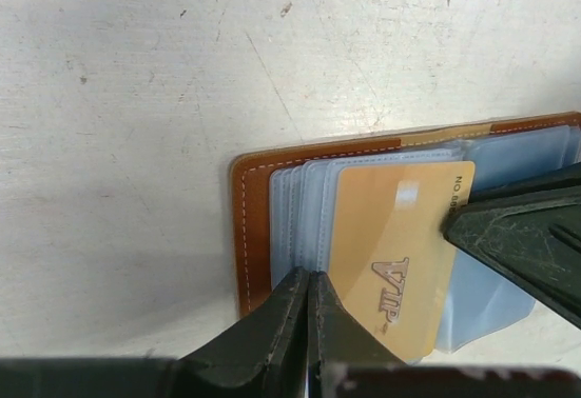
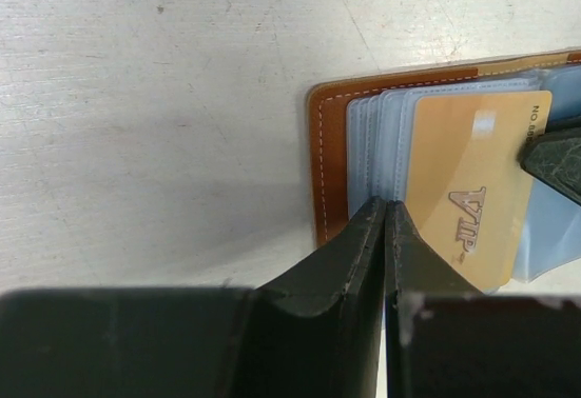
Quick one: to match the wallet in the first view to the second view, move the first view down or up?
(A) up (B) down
A
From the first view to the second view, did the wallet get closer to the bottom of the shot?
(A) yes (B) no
B
